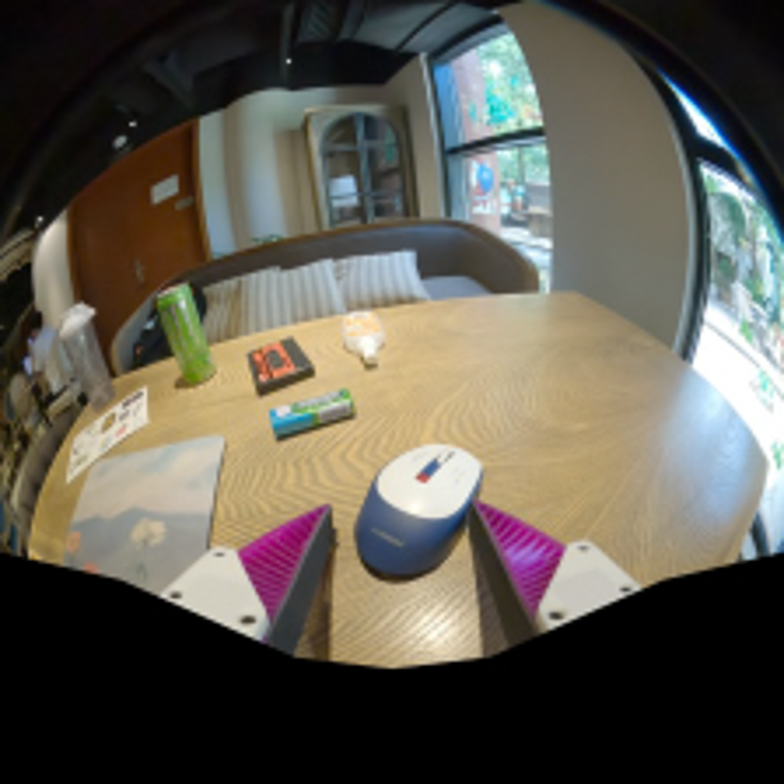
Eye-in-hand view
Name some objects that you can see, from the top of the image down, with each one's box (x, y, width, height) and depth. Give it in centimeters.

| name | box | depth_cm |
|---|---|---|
| glass door cabinet | [304, 105, 112, 123] | 197.3 |
| brown sofa | [112, 220, 427, 154] | 132.7 |
| striped pillow | [336, 248, 94, 64] | 114.0 |
| striped pillow | [280, 259, 66, 63] | 113.3 |
| striped pillow | [238, 266, 56, 70] | 109.2 |
| striped pillow | [203, 280, 35, 63] | 120.7 |
| green can | [158, 284, 59, 101] | 33.3 |
| black and red box | [248, 340, 67, 56] | 38.1 |
| blue and green packet | [270, 388, 87, 50] | 29.1 |
| blue and white computer mouse | [357, 444, 126, 134] | 16.6 |

